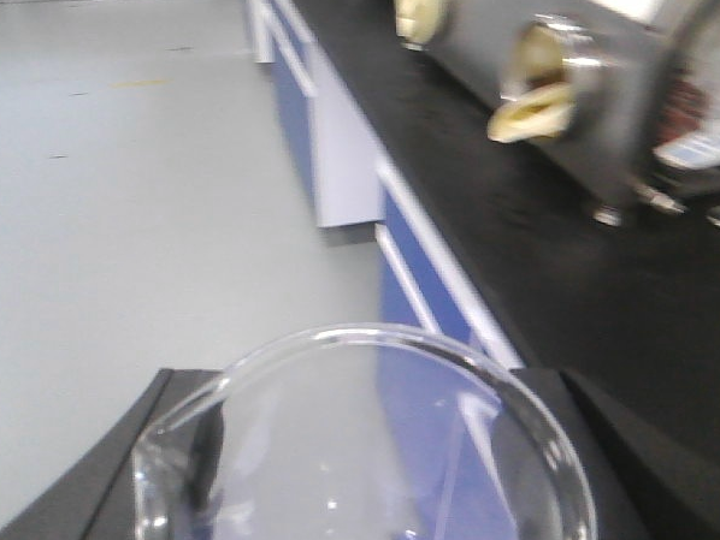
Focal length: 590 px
Query: What is the true 3D distance from the point at column 90, row 203 to the point at column 536, row 467? (Unit: meters) Tell me briefly.
Result: Roughly 2.169 meters in a straight line.
Query: Find the real distance, not the image one, between the point at column 21, row 185 and the point at column 140, row 452. (Unit: meters) Tell me briefly.
Result: Close to 2.369 meters.
Query: How long would a straight line from the point at column 672, row 503 to the point at column 200, row 220 be? (Unit: meters) Tell me briefly.
Result: approx 1.971 meters
Query: Looking at this photo, what's the depth of the point at column 200, row 220? (Unit: meters) Tell me briefly.
Result: Roughly 1.957 meters from the viewpoint.
Query: From where this photo was taken, how far away is the point at column 21, row 185? (Unit: meters) Tell me briefly.
Result: Looks like 2.131 meters.
Query: distance camera the point at column 672, row 503
(Unit: meters) Tell me briefly.
Result: About 0.077 meters from the camera.
Query: Tell me how far into the scene the point at column 140, row 452 sits, measured from the camera. (Unit: meters) Tell me briefly.
Result: Roughly 0.092 meters.
